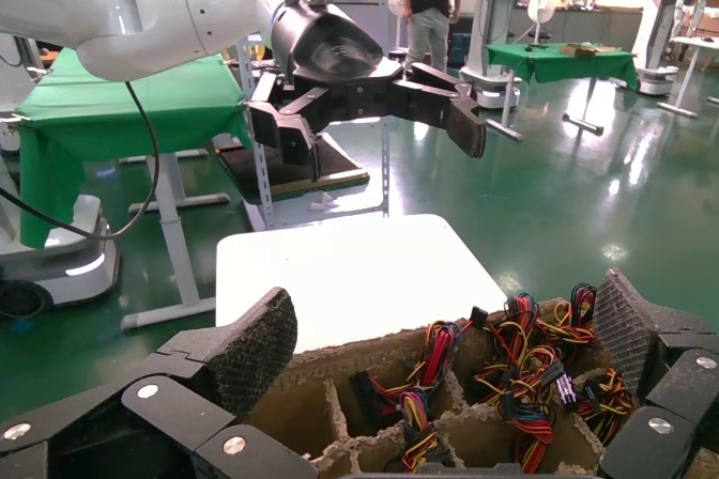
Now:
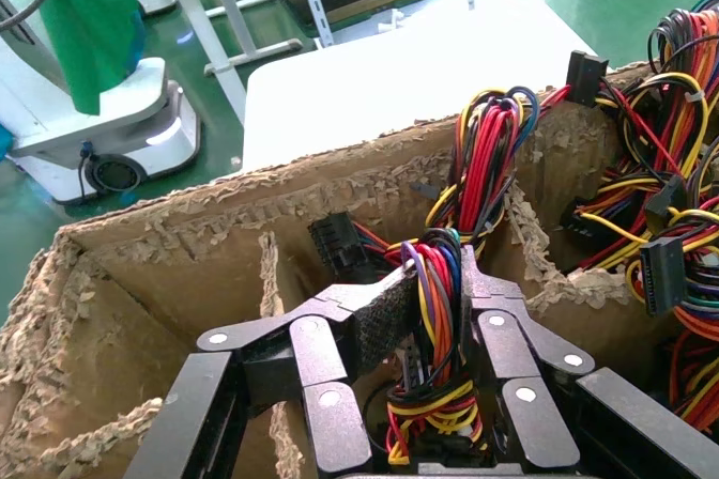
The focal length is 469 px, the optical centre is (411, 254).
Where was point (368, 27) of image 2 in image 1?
[302, 203]
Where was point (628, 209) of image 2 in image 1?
[496, 377]
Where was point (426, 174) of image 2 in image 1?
[405, 355]
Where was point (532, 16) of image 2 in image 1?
[436, 228]
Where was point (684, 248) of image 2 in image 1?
[515, 395]
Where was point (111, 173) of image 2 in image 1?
[12, 299]
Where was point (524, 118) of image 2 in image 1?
[455, 336]
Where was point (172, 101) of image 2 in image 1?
[100, 237]
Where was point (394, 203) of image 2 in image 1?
[388, 368]
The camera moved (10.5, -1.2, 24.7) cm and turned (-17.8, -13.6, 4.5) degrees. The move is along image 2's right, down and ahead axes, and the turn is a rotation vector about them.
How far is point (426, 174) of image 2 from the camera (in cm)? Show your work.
In image 1: (405, 355)
Lens distortion: small
Corrected for the turn = (405, 355) rotated by (17.8, 13.6, -4.5) degrees = (520, 203)
Disparity in x = 520 - 426 = 94 px
Pixels from centre = 520 - 411 = 109 px
Depth = (focal length · move right - pixels from centre · move ahead) / disparity = (469 · 10.5 - 109 · 24.7) / 94 = (4924.5 - 2692.3) / 94 = 2232.2 / 94 = 23.7 cm
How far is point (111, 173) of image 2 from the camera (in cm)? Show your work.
In image 1: (12, 299)
Lens distortion: small
Corrected for the turn = (12, 299) rotated by (17.8, 13.6, -4.5) degrees = (171, 179)
Disparity in x = 171 - 111 = 60 px
Pixels from centre = 171 - 411 = -240 px
Depth = (focal length · move right - pixels from centre · move ahead) / disparity = (469 · 10.5 - (-240) · 24.7) / 60 = (4924.5 - (-5928)) / 60 = 10852.5 / 60 = 180.9 cm
